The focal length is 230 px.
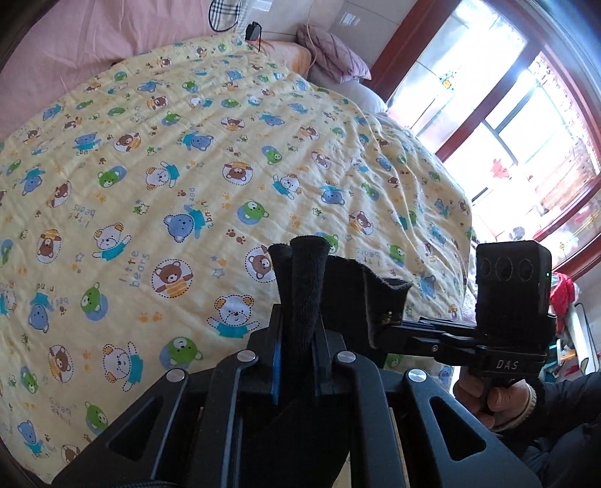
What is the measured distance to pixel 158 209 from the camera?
169 mm

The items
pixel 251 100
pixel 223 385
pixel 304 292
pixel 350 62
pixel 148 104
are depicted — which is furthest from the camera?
pixel 350 62

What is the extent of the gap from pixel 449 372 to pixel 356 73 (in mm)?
1489

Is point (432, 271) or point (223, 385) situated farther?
point (432, 271)

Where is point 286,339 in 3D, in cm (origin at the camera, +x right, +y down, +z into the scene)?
(-0.5, 3.9, 9.6)

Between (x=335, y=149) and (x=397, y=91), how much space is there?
165.7 centimetres

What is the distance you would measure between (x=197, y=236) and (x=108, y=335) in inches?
4.19

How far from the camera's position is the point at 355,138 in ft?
1.12

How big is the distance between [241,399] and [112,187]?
205mm

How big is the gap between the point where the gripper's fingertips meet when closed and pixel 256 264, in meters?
0.07

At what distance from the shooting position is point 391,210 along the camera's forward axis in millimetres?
275

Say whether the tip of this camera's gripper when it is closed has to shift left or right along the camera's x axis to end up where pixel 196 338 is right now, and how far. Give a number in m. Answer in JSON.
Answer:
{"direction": "left", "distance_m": 0.068}

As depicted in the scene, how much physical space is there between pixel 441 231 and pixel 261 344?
33.4 centimetres

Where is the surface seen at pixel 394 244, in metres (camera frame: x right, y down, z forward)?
(0.112, -0.006, 0.245)

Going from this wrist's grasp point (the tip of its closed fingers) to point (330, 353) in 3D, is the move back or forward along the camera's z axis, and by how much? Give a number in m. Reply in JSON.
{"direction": "back", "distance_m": 0.048}

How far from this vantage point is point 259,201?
0.21 meters

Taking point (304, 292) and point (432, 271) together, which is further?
point (432, 271)

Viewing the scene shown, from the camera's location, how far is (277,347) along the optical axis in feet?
0.27

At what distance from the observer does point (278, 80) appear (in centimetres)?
36.4

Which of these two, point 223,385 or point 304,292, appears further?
point 304,292

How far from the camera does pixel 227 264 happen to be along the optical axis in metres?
0.17

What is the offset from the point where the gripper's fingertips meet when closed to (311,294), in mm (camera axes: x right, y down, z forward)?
(6, -17, -37)

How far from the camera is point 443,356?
4.81 inches

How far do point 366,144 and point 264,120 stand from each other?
173mm

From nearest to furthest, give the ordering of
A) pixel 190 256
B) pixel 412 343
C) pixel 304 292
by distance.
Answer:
1. pixel 304 292
2. pixel 412 343
3. pixel 190 256

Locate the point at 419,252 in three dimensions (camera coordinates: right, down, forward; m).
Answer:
(0.150, 0.002, 0.254)

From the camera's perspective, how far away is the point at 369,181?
29.4cm
